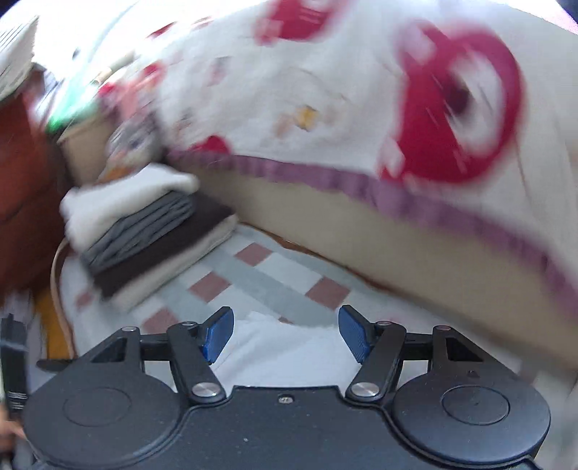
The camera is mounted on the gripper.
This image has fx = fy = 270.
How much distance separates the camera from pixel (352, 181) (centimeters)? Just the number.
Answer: 42.4
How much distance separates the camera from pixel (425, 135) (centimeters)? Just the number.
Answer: 27.5
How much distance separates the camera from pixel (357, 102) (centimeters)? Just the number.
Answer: 34.5
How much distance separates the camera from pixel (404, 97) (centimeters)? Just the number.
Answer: 28.2
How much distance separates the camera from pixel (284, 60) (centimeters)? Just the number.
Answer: 38.8
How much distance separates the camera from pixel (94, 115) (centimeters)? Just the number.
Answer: 68.3
